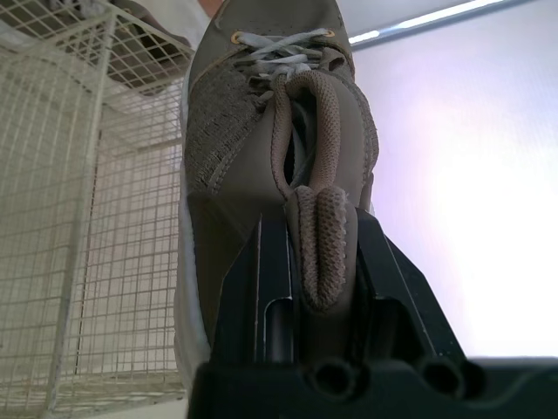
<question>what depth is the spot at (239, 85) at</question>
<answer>13.6 cm.</answer>
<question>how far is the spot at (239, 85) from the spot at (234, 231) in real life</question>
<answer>6.7 cm.</answer>
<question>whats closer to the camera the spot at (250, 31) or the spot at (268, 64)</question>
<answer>The spot at (268, 64).</answer>
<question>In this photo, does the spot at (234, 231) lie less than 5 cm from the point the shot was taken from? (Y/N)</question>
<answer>N.</answer>
